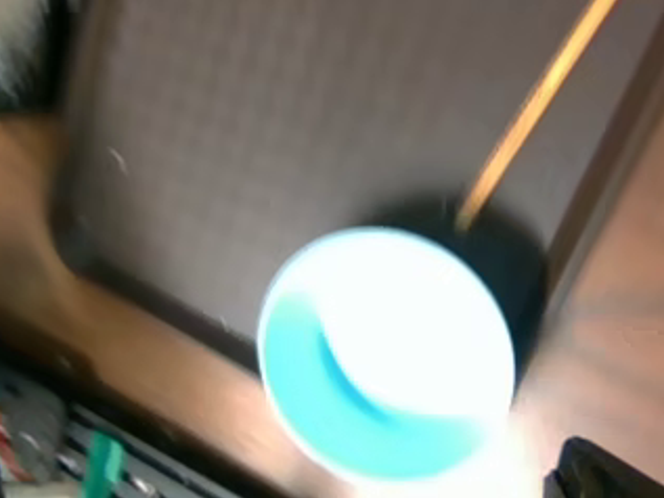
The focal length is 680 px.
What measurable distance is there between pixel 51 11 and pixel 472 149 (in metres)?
0.266

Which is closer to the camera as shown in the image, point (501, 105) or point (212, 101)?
point (501, 105)

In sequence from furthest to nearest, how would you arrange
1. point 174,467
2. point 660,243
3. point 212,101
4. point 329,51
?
point 174,467 > point 212,101 > point 329,51 > point 660,243

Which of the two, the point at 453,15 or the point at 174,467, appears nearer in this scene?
the point at 453,15

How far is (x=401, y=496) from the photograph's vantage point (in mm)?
369

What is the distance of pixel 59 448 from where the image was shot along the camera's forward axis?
42.9 cm

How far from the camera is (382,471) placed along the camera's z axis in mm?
327

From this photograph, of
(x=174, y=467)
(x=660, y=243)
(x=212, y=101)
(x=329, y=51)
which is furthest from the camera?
(x=174, y=467)

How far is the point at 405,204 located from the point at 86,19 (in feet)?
0.719

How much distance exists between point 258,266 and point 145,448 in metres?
0.141

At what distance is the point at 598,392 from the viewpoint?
327 mm

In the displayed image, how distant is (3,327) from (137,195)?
154 millimetres

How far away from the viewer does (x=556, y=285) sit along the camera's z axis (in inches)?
12.77

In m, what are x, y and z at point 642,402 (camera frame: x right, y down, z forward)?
(0.139, 0.070, 0.321)

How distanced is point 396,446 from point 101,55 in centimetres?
27.6

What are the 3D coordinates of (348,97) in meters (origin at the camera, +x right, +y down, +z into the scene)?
(0.007, -0.076, 0.345)

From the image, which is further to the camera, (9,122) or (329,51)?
(9,122)

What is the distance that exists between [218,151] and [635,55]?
0.207m

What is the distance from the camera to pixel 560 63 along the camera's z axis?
0.309 metres

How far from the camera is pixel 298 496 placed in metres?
0.391

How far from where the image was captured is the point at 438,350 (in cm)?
34.3

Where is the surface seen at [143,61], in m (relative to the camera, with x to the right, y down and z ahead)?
(-0.109, -0.108, 0.383)

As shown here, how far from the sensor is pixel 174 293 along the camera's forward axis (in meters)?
0.400
